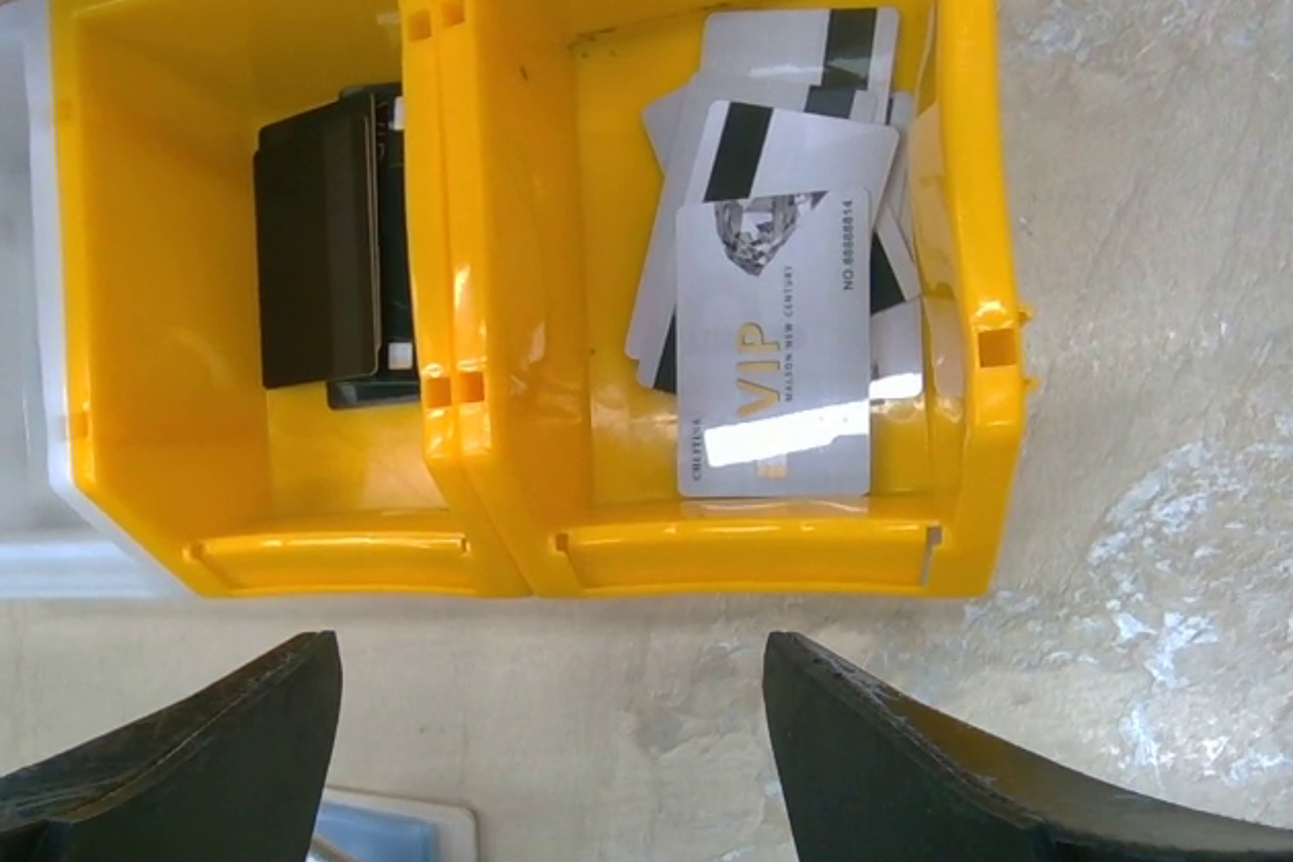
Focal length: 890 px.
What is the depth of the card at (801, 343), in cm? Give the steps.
True size ≈ 5.3 cm
Opposite edges: (680, 343), (869, 343)
Size in pixels = 869 − 680 = 189 px
Depth = focal length × true size ÷ size in pixels = 890 × 5.3 ÷ 189 = 25.0 cm
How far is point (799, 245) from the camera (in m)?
0.251
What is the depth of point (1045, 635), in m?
0.242
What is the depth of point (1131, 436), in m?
0.234
